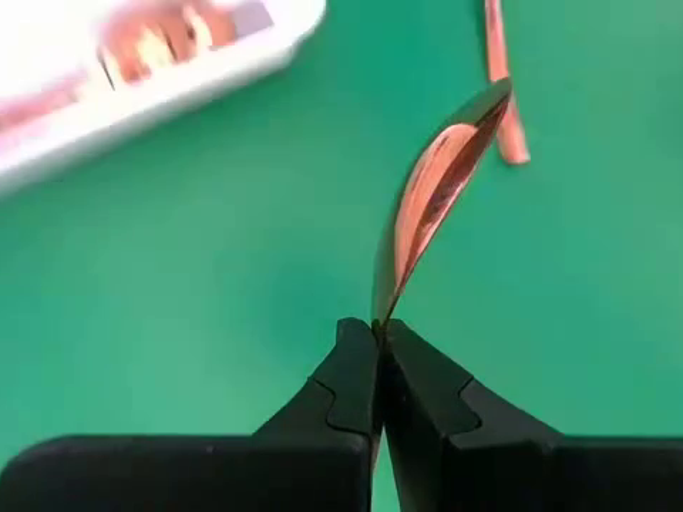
Measured from the camera, is the copper spoon at 430,199 farther than point 411,423? Reply YES or NO.
Answer: YES.
